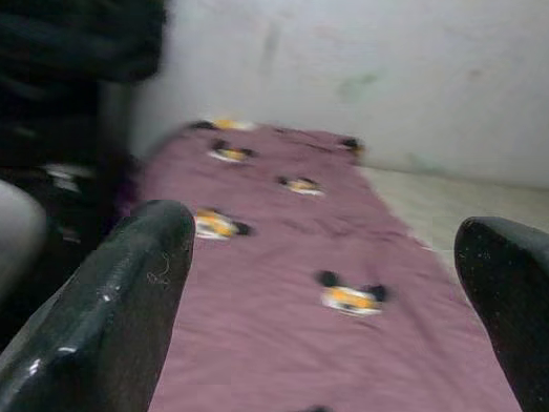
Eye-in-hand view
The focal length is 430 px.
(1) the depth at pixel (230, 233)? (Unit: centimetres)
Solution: 89.8
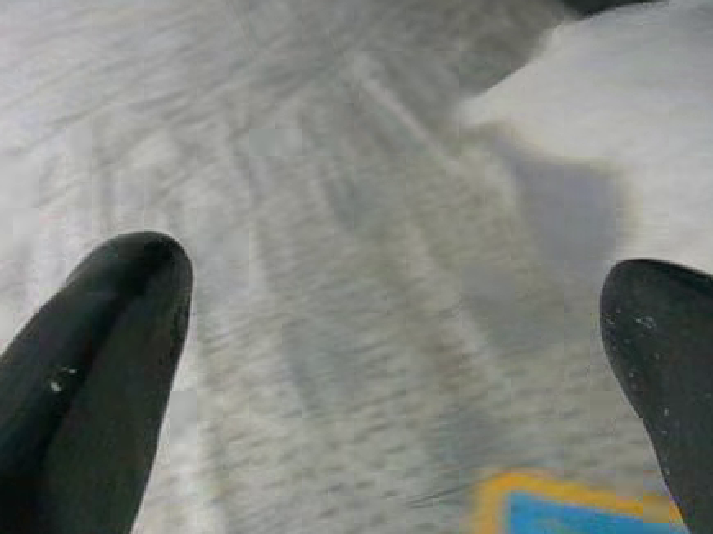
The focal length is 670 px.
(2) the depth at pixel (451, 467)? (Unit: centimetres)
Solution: 44.2
